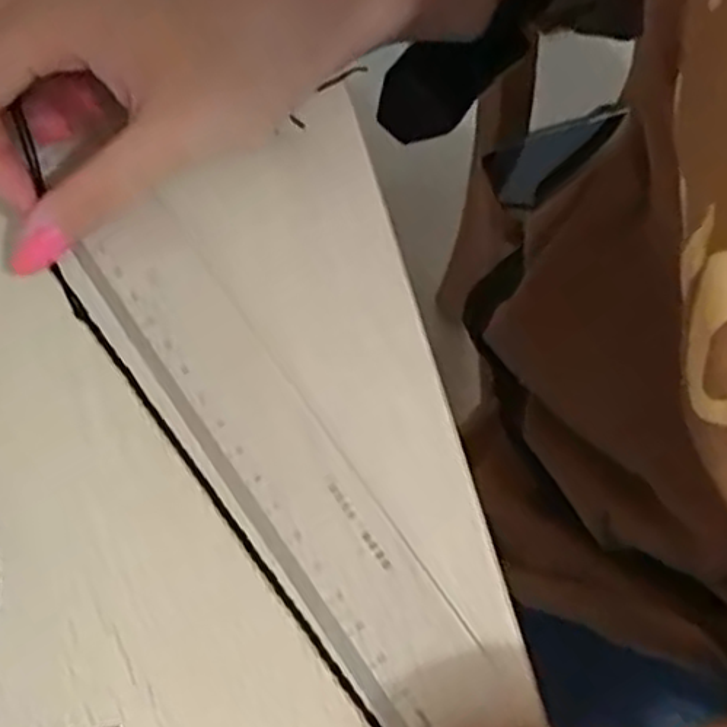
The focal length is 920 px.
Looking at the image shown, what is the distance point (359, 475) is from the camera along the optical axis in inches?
10.24

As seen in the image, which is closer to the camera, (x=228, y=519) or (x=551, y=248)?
(x=228, y=519)

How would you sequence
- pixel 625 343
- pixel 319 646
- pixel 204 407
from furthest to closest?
pixel 625 343 → pixel 204 407 → pixel 319 646

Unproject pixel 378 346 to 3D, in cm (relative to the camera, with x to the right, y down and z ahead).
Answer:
(0.4, -0.5, 27.2)

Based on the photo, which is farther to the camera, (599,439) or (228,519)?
(599,439)

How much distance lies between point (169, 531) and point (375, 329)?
8.2 centimetres

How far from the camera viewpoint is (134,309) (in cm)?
28.3

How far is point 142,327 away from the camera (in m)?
0.281

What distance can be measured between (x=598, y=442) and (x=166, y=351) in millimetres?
191

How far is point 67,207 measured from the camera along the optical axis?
0.272 meters

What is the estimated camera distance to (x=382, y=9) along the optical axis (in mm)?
275

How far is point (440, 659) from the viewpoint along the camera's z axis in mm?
240

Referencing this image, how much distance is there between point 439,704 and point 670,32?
19.0cm

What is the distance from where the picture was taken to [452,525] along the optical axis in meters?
0.254

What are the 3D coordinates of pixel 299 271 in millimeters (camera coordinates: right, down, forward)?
(-20, -28, 283)

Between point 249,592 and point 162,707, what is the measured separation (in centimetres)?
3.6

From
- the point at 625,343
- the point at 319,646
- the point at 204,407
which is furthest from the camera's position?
the point at 625,343

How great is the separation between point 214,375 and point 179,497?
3.8 cm

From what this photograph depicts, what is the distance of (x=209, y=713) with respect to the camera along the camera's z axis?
0.779 ft

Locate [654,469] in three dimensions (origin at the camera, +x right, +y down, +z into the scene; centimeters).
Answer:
(11.6, 4.2, 36.4)

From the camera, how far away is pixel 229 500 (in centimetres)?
25.8

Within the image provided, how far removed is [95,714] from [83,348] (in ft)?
0.342
